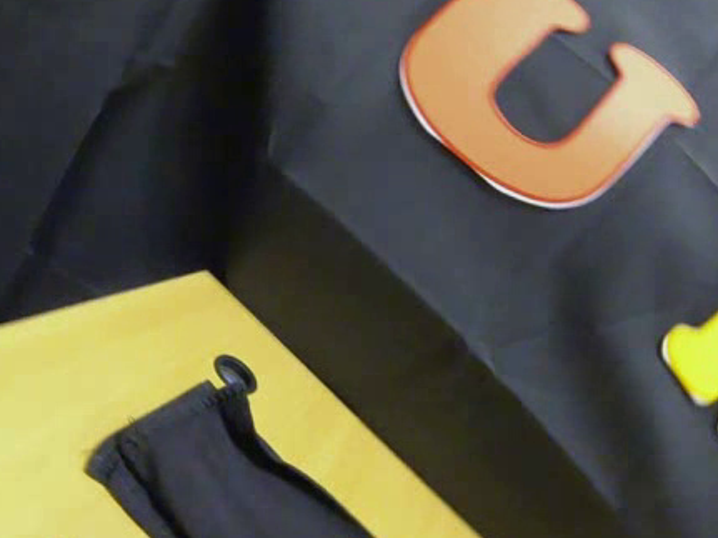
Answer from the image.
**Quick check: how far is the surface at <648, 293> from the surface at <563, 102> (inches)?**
10.4

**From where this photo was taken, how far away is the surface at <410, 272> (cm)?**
61.5

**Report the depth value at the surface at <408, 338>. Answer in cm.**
62.5

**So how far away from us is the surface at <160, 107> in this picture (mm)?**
624

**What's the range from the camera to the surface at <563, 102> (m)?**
0.578

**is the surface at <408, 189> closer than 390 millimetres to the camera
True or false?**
false

